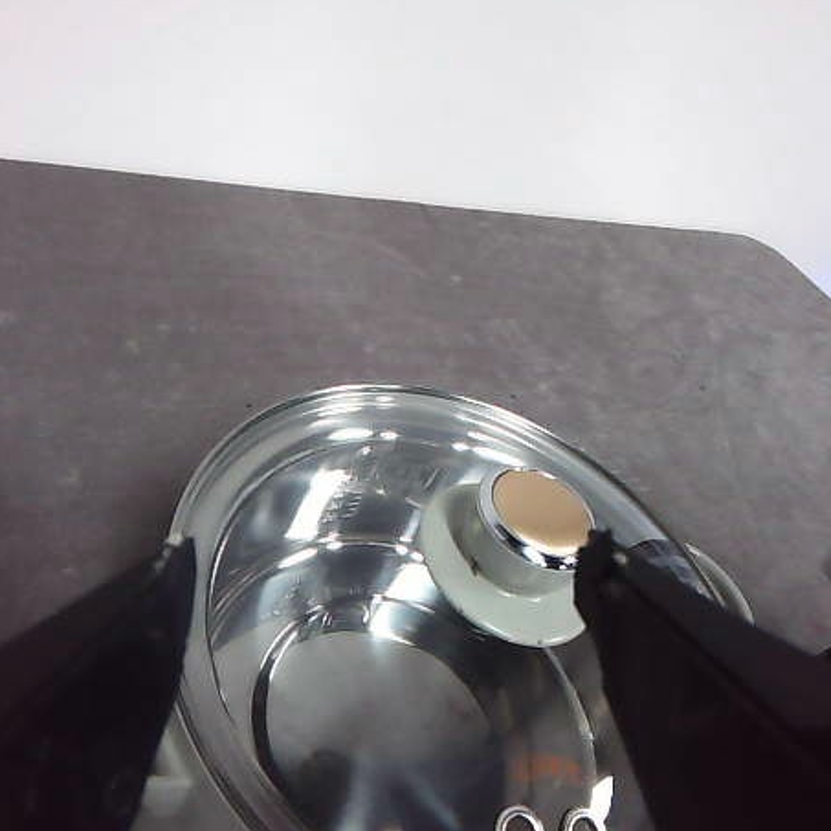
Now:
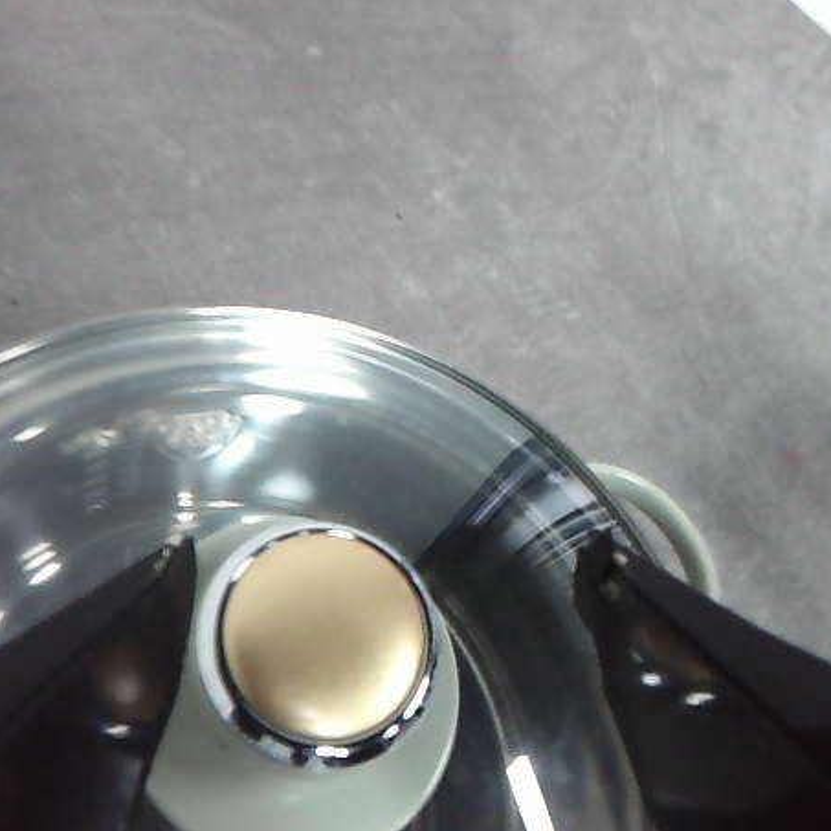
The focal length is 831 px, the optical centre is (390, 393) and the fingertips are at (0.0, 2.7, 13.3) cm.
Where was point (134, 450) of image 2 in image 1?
[375, 478]
